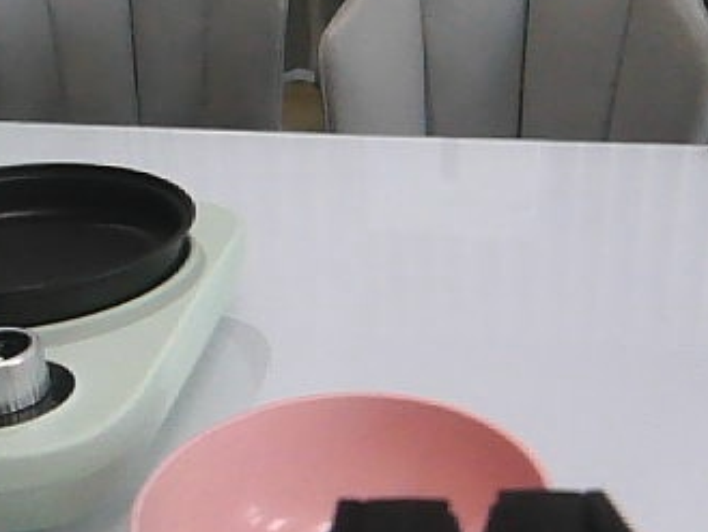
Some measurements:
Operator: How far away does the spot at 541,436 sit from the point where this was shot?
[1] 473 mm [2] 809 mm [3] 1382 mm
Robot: 1
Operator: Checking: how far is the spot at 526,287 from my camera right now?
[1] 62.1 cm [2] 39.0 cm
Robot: 1
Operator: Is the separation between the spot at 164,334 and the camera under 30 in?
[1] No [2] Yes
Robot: 2
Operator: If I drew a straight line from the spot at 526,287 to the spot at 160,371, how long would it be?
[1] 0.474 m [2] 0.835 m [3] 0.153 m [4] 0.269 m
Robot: 4
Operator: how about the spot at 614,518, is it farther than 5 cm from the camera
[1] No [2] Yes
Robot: 2
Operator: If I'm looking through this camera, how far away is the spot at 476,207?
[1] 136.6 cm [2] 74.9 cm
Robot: 2
